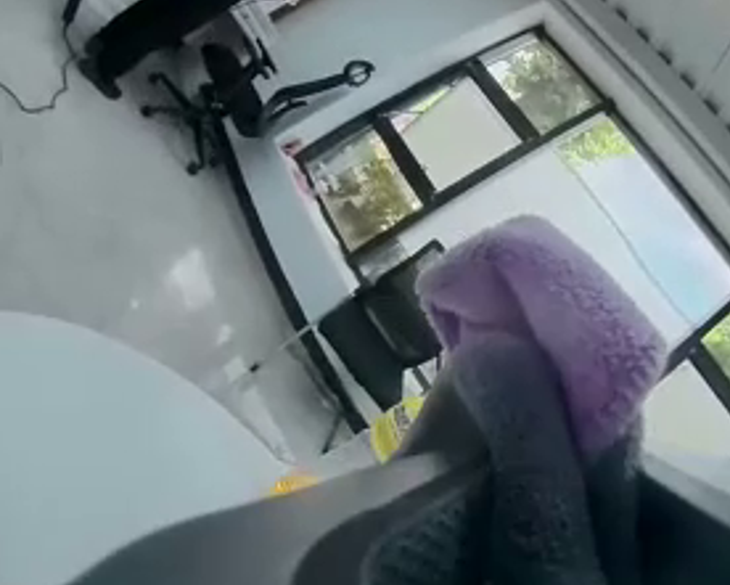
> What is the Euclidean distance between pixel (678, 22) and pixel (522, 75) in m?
Approx. 1.30 meters
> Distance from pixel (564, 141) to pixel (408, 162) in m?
Approx. 1.15 meters
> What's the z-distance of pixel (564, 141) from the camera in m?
Approx. 2.48 meters
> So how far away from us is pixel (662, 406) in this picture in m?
Approx. 2.01 meters
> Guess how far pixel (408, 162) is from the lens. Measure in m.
Approx. 2.83 meters
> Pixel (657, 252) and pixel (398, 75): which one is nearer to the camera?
Pixel (657, 252)
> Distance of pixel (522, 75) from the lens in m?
Approx. 2.71 meters
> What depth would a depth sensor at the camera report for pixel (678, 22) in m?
Approx. 1.58 meters
